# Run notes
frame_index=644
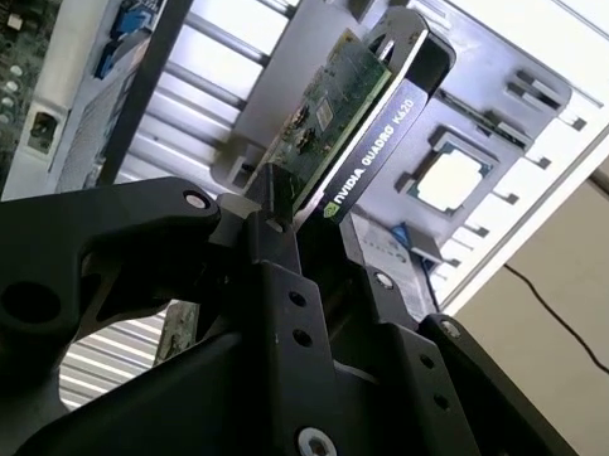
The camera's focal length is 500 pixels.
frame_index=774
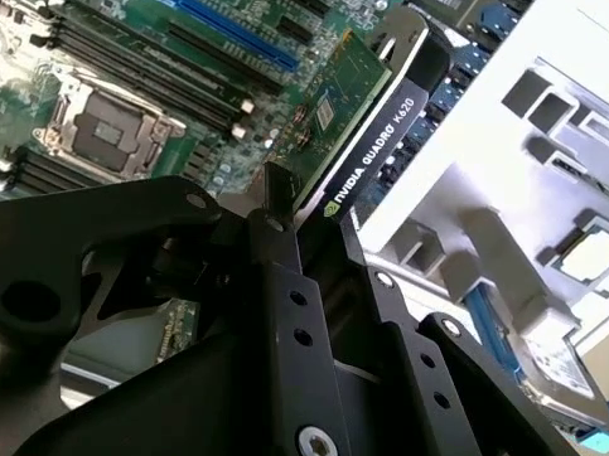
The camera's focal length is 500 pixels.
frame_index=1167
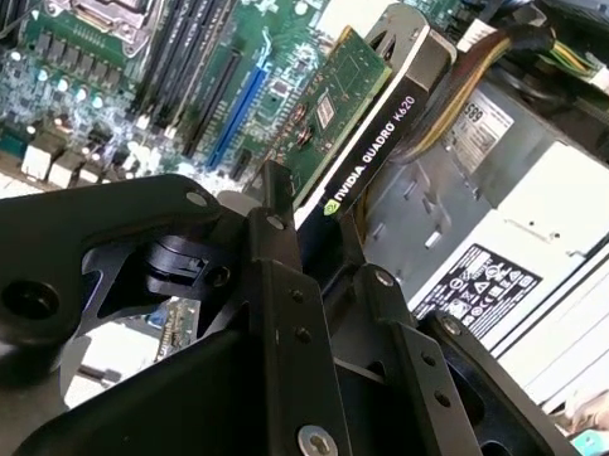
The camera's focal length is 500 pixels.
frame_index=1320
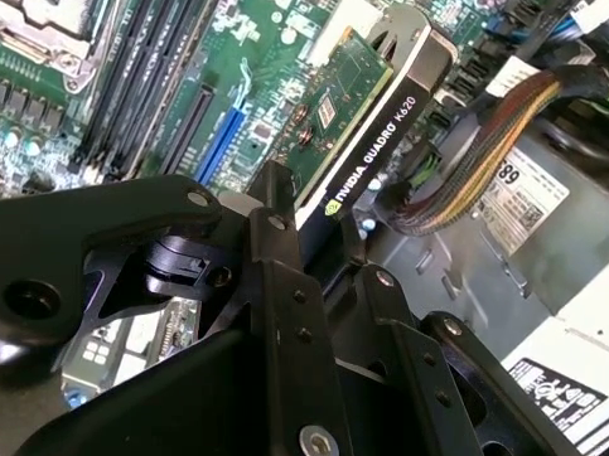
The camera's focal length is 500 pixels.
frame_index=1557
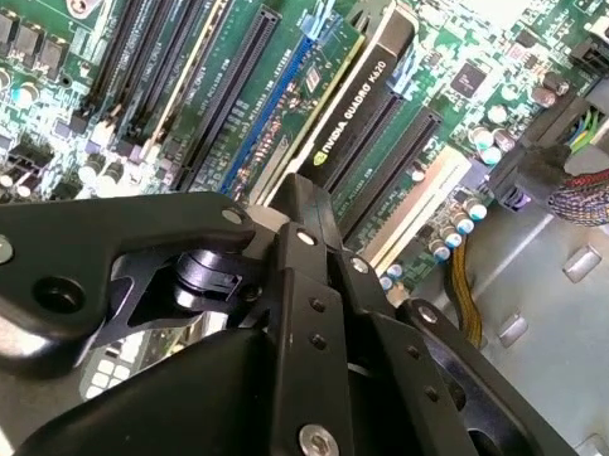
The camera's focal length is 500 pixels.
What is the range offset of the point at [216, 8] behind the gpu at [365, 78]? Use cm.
5.6 centimetres
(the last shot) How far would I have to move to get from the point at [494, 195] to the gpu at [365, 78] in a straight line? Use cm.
13.3 centimetres
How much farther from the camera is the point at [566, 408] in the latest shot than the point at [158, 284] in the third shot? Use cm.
6.6 centimetres
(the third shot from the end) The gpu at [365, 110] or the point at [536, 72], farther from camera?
the point at [536, 72]
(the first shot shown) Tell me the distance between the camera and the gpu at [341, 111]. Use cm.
13.2 centimetres
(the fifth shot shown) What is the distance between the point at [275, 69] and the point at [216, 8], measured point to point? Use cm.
3.4 centimetres
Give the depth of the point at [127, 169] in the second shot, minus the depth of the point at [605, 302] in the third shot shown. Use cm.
-13.1 centimetres
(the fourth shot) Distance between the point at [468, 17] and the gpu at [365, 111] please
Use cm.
19.1 centimetres
